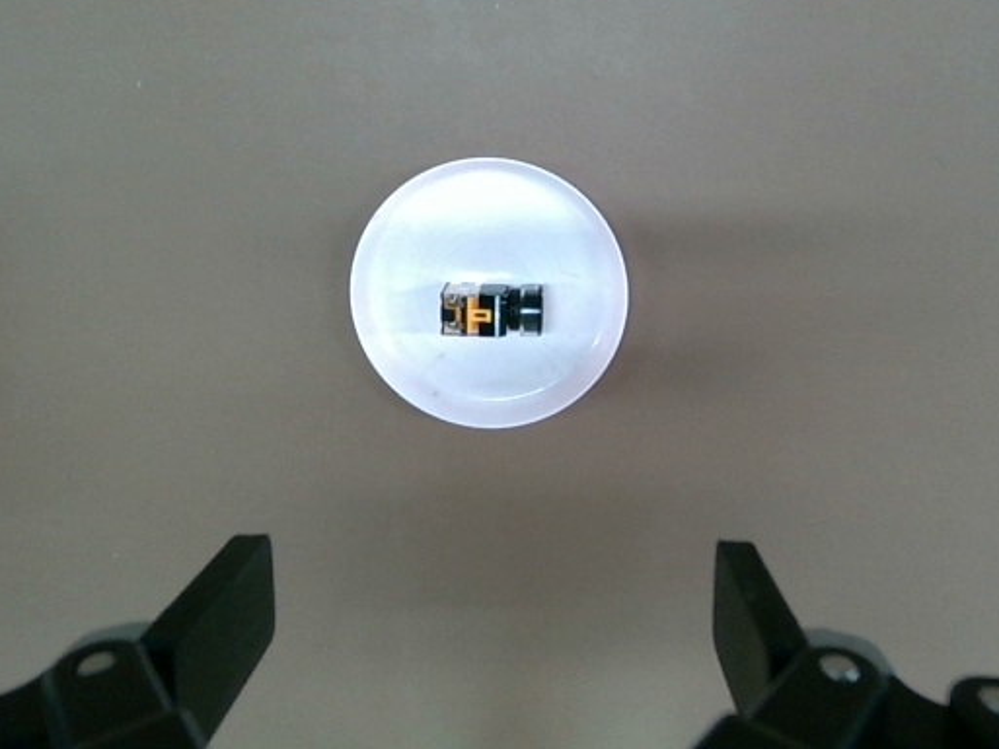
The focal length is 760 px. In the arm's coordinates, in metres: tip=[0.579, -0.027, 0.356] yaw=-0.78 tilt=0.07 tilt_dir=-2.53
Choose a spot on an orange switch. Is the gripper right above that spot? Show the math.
Orange switch: at (489, 312)
Where the gripper would land: (535, 275)
Error right in the picture ~ -0.030 m
Error up in the picture ~ -0.018 m
Picture right, in the arm's axes = (cos(yaw), sin(yaw)) = (cos(-0.78), sin(-0.78)) = (0.711, -0.703)
Picture up, in the arm's axes = (-sin(yaw), cos(yaw)) = (0.703, 0.711)
Move = error right * picture right + error up * picture up = -0.030 * (0.711, -0.703) + (-0.018) * (0.703, 0.711) = (-0.034, 0.008) m
Target = tip + move = (0.579, -0.027) + (-0.034, 0.008) = (0.545, -0.019) m
Length of the move = sqrt((-0.034)**2 + 0.008**2) = 0.035 m
Lined up (within 0.02 m)? 0.035 >= 0.02, so no
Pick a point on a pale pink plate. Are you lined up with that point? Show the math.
Pale pink plate: at (407, 370)
Where the gripper would land: (535, 275)
Error right in the picture ~ -0.090 m
Error up in the picture ~ -0.067 m
Picture right, in the arm's axes = (cos(yaw), sin(yaw)) = (cos(-0.78), sin(-0.78)) = (0.711, -0.703)
Picture up, in the arm's axes = (-sin(yaw), cos(yaw)) = (0.703, 0.711)
Move = error right * picture right + error up * picture up = -0.090 * (0.711, -0.703) + (-0.067) * (0.703, 0.711) = (-0.111, 0.016) m
Target = tip + move = (0.579, -0.027) + (-0.111, 0.016) = (0.468, -0.011) m
Length of the move = sqrt((-0.111)**2 + 0.016**2) = 0.112 m
Lined up (within 0.02 m)? 0.112 >= 0.02, so no
